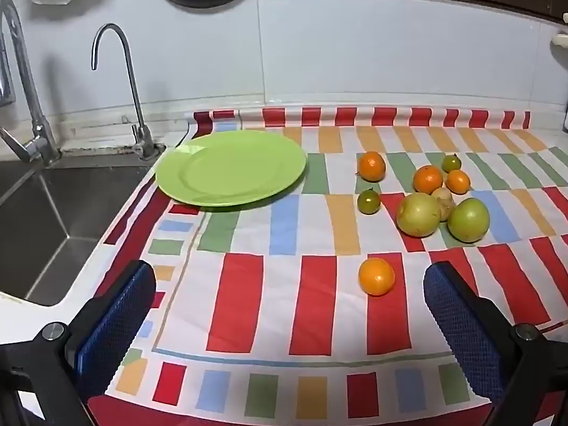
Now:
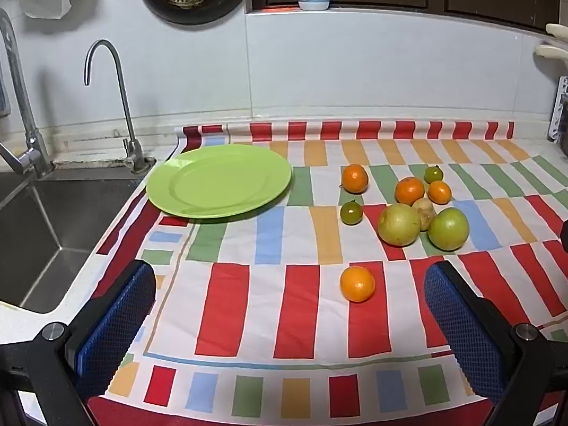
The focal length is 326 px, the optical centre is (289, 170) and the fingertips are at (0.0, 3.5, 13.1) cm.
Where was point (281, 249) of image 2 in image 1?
[296, 239]
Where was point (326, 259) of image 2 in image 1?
[343, 250]
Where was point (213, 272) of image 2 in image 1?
[226, 263]
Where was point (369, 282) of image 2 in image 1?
[389, 274]
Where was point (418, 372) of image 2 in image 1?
[438, 370]
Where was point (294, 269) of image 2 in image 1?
[310, 260]
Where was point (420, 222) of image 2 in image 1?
[440, 212]
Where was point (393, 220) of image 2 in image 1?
[413, 210]
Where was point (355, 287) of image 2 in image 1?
[374, 280]
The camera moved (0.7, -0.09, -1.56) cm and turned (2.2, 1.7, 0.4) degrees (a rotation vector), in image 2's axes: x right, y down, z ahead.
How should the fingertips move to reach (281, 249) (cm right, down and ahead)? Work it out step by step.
Match in image 1: (296, 239)
Lens distortion: small
With the camera's turn undone = (296, 239) rotated by (-2.2, -1.7, -0.4) degrees = (287, 252)
Parallax in x = 287 - 281 = 6 px, too small to triangulate
Estimated depth ~ 36.6 cm
Right of the camera = (x - centre x) * depth / focal length = (281 - 289) * 36.6 / 326 = -0.9 cm
Down from the camera = (y - centre y) * depth / focal length = (249 - 170) * 36.6 / 326 = 8.9 cm
Offset = (right, down, depth) - fingertips = (-0.9, 8.9, 36.6) - (0.0, 3.5, 13.1) = (-0.9, 5.4, 23.5) cm
Between the fingers? no
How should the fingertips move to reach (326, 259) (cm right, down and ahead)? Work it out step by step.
Match in image 1: (343, 250)
Lens distortion: small
With the camera's turn undone = (343, 250) rotated by (-2.2, -1.7, -0.4) degrees = (334, 263)
Parallax in x = 334 - 326 = 8 px, too small to triangulate
Estimated depth ~ 34.7 cm
Right of the camera ~ 4.1 cm
Down from the camera ~ 9.7 cm
Offset = (right, down, depth) - fingertips = (4.1, 9.7, 34.7) - (0.0, 3.5, 13.1) = (4.1, 6.2, 21.6) cm
Between the fingers? no
